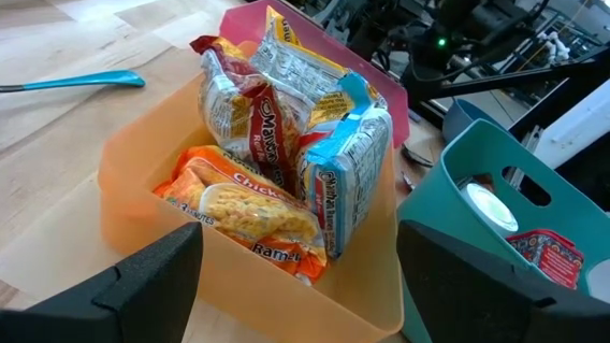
How far away along the pointing direction is the orange bin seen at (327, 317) from the gripper fingertips?
1. 41.1 centimeters
2. 5.3 centimeters
3. 10.5 centimeters
4. 20.7 centimeters
Answer: 2
Which way is the orange bin, left or right of the gripper jaws?
1. left
2. right
Answer: 2
My hand camera: how far up or down to the orange bin from my aim?
1. 8.1 centimeters up
2. 8.1 centimeters down
Answer: 2
